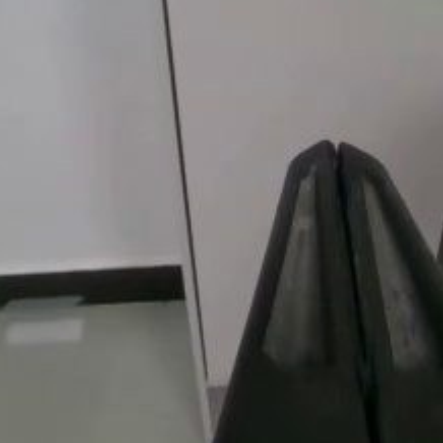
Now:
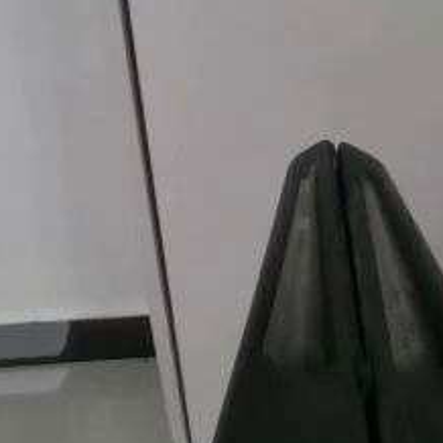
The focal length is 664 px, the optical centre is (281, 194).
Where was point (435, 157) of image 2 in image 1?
[348, 134]
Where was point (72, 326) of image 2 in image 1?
[109, 273]
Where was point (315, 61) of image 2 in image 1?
[272, 78]
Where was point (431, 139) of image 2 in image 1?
[344, 123]
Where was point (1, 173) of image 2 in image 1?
[56, 154]
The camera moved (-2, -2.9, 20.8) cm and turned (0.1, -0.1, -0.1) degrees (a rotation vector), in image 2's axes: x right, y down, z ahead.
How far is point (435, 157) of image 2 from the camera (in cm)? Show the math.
Same point in image 1: (348, 134)
Lens distortion: small
With the camera's turn undone = (348, 134) rotated by (-0.1, 0.1, 0.1) degrees = (349, 135)
Shift in x = 349 − 435 = -86 px
Pixels from centre = 349 − 281 = 68 px
Depth = (focal length × move right − pixels from centre × move ahead) / shift = (664 × (-2) − 68 × 20.8) / (-86) = (-1328 − 1414.4) / (-86) = -2742.4 / (-86) = 31.9 cm
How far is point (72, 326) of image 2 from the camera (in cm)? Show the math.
Same point in image 1: (109, 273)
Lens distortion: small
With the camera's turn undone = (109, 273) rotated by (-0.1, 0.1, 0.1) degrees = (110, 274)
Shift in y = 274 − 326 = -52 px
Pixels from centre = 274 − 194 = 80 px
Depth = (focal length × move down − pixels from centre × move ahead) / shift = (664 × (-2.9) − 80 × 20.8) / (-52) = (-1925.6 − 1664) / (-52) = -3589.6 / (-52) = 69.0 cm
